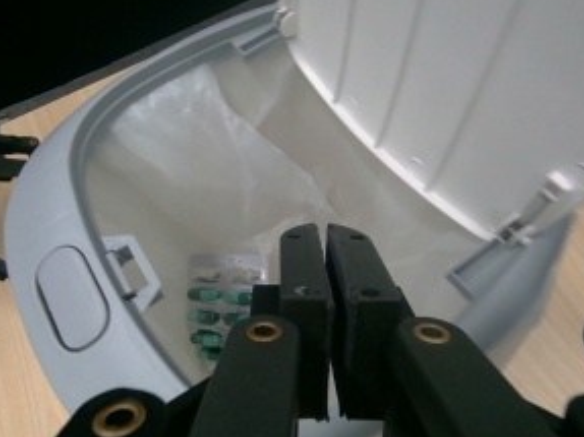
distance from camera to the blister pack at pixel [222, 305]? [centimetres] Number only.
26.2
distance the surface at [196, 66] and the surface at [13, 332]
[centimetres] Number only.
34.2
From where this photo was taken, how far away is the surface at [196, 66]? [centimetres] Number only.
21.7
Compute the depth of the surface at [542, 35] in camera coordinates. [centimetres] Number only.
11.9
